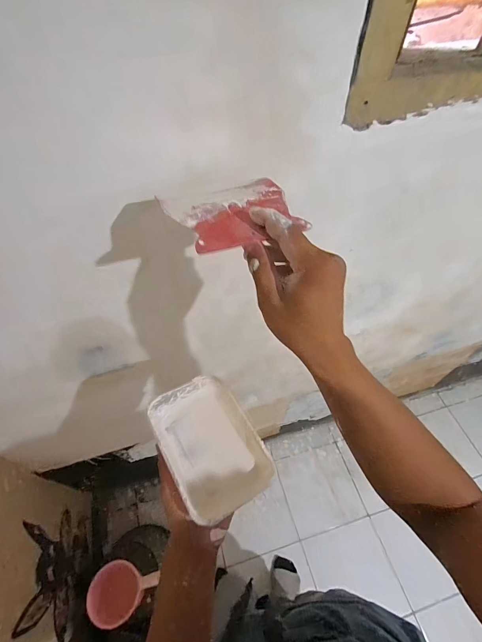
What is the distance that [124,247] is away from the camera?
15.60 inches

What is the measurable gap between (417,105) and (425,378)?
116.9 centimetres

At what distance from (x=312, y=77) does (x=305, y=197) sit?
11.8cm

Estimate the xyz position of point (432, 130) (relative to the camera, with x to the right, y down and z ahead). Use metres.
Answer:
(0.249, -0.249, 0.403)

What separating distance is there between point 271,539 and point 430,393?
38.38 inches

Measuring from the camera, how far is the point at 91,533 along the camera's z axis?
3.457ft

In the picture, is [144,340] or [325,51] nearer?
[325,51]

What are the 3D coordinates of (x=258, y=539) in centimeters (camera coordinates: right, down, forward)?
(6.5, 81.0, 115.0)

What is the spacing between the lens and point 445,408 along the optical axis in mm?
1454

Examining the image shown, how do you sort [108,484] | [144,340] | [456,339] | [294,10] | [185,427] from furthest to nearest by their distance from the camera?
[108,484] > [456,339] > [144,340] > [185,427] > [294,10]

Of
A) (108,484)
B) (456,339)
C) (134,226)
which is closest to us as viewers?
(134,226)

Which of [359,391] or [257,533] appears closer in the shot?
[359,391]

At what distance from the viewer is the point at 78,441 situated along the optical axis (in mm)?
836

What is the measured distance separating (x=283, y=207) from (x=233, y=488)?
340mm

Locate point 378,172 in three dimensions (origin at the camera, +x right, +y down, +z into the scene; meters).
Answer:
(0.189, -0.203, 0.425)

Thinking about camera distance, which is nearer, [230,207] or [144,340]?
[230,207]

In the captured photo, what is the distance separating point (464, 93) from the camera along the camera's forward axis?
0.37 m

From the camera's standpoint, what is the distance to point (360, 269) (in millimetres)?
587

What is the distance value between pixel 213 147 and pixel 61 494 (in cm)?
106.9

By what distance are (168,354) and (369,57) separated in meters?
0.53

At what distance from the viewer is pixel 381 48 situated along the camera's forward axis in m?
0.31

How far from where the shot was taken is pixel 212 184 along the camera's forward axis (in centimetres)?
36.3

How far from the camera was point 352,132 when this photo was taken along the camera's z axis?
14.50 inches
